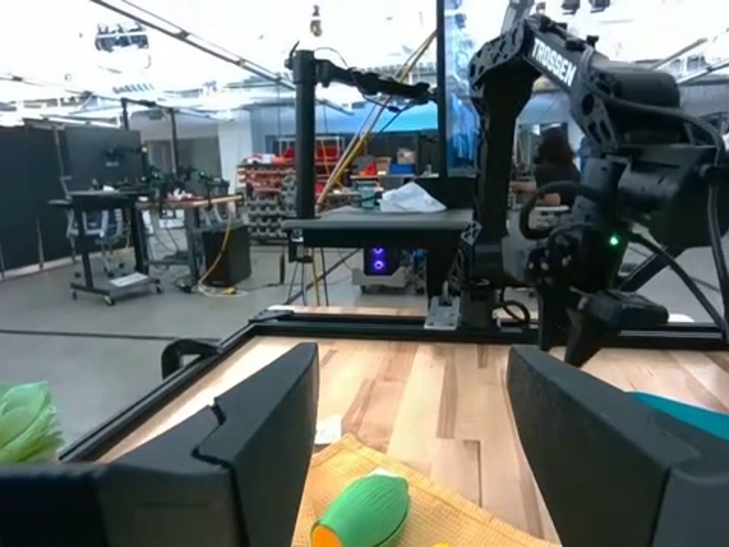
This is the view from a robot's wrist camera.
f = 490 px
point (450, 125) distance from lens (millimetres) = 1206
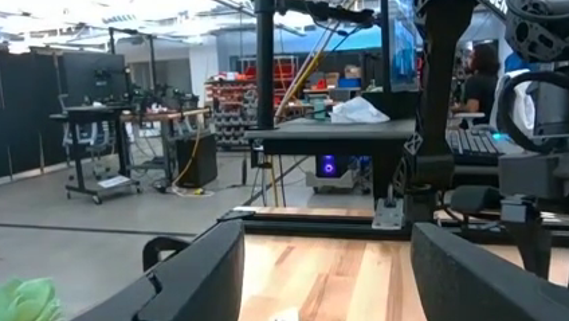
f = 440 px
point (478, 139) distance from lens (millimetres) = 1125
